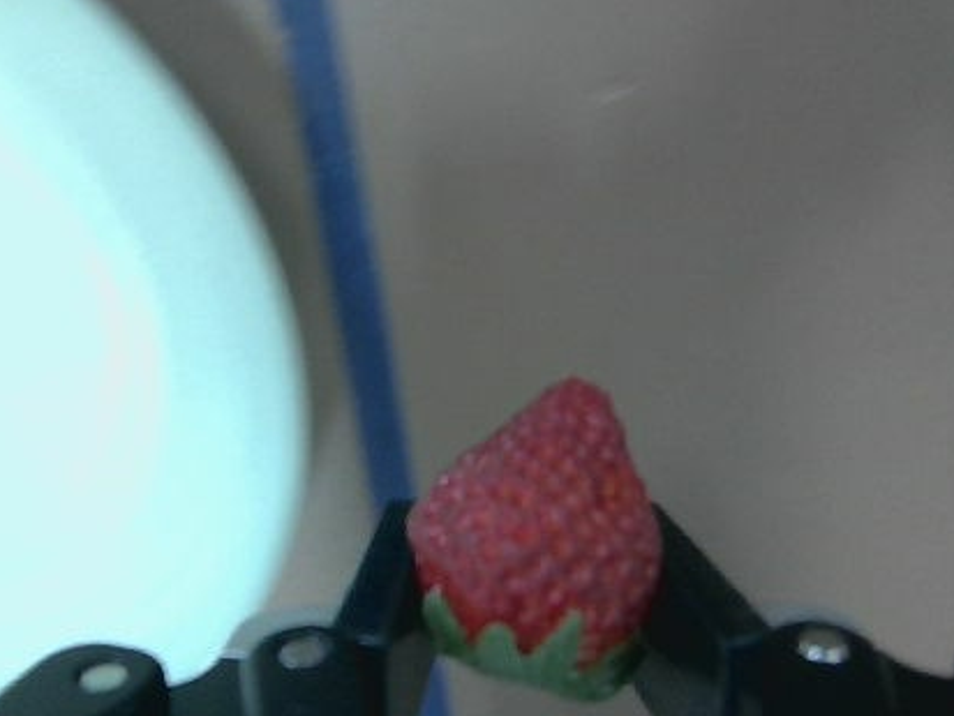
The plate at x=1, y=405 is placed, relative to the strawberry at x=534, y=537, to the left in this shot.
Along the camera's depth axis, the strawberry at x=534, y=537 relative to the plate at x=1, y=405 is closer.
